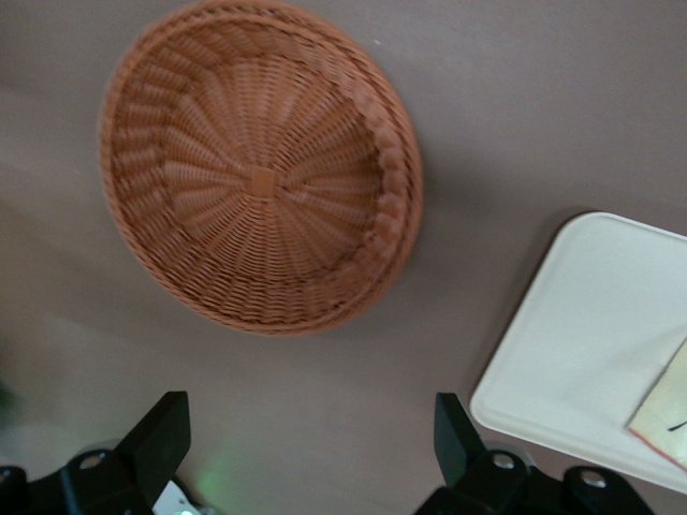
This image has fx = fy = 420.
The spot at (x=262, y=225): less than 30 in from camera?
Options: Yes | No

Yes

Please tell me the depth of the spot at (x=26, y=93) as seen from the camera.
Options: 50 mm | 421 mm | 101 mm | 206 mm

421 mm

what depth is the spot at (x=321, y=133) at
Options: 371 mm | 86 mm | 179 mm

371 mm

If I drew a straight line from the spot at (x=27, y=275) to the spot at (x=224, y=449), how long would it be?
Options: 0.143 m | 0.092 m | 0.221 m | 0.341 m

0.341 m

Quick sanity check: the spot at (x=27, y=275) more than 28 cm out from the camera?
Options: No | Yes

Yes

